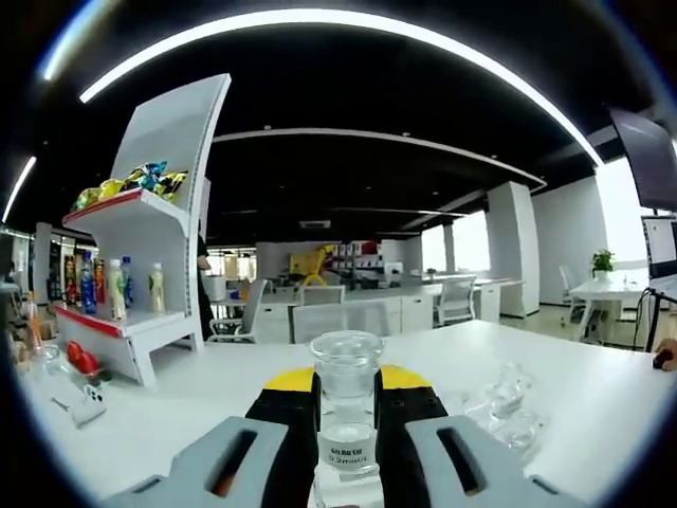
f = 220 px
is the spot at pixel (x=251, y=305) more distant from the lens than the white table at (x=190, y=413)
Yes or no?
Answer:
Yes.
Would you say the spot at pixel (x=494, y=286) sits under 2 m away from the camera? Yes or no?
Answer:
No.
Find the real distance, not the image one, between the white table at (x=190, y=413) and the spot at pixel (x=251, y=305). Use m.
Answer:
From the white table at (x=190, y=413) to the spot at pixel (x=251, y=305) it is 1.21 m.
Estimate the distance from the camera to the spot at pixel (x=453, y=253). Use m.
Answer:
The spot at pixel (x=453, y=253) is at a depth of 5.10 m.
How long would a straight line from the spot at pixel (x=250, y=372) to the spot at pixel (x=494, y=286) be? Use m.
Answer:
Going straight from the spot at pixel (x=250, y=372) to the spot at pixel (x=494, y=286) covers 3.09 m.
